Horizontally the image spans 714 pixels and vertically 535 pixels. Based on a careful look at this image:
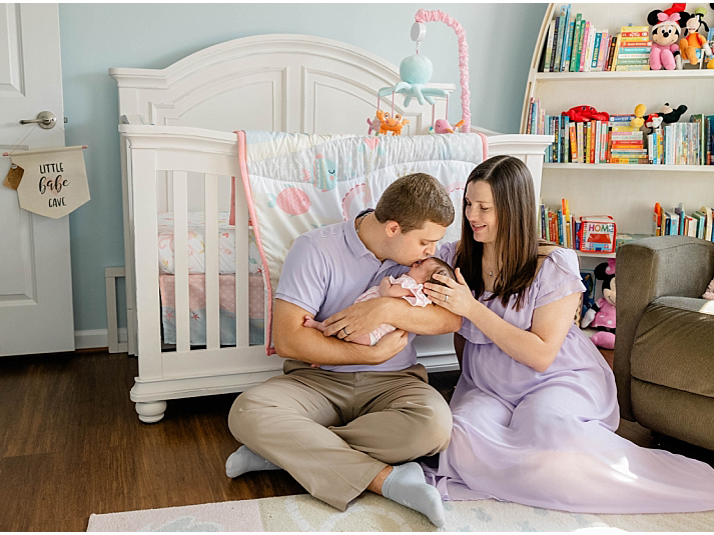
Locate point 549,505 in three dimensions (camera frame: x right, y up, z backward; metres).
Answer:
(0.42, -0.52, -1.41)

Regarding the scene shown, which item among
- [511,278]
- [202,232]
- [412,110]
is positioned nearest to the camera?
[511,278]

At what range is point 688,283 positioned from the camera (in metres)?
1.85

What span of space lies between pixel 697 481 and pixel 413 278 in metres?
0.79

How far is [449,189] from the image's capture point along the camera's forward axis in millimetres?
1976

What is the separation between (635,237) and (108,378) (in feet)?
7.53

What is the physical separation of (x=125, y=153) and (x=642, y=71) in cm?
210

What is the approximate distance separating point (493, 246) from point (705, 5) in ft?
6.33

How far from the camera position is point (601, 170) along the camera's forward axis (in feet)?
9.75

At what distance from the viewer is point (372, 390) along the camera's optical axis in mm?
1624

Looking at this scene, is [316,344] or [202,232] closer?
[316,344]

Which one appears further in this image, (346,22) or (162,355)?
(346,22)

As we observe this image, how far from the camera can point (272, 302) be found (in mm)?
1840

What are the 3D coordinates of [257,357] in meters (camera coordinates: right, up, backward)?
(-0.29, -0.27, -1.92)

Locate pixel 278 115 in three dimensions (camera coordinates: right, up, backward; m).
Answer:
(-0.32, 0.61, -2.61)

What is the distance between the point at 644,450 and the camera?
4.86 ft

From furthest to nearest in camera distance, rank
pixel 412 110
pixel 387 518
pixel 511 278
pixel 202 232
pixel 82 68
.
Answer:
pixel 412 110 → pixel 82 68 → pixel 202 232 → pixel 511 278 → pixel 387 518

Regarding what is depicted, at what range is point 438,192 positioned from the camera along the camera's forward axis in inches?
60.6

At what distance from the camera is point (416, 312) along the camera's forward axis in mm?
1580

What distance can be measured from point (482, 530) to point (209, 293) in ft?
3.15

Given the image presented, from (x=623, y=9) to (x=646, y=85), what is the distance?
34 cm

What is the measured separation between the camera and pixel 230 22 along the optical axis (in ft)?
8.21
